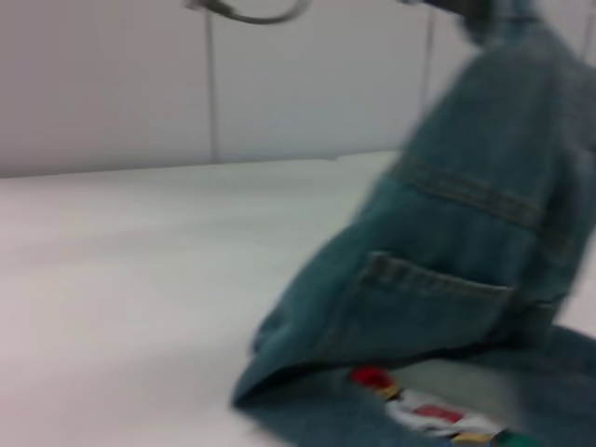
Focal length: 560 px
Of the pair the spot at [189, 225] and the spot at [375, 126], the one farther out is the spot at [375, 126].
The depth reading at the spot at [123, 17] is 75 centimetres.
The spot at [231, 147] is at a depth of 88 centimetres.
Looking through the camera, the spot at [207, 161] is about 88 centimetres away.
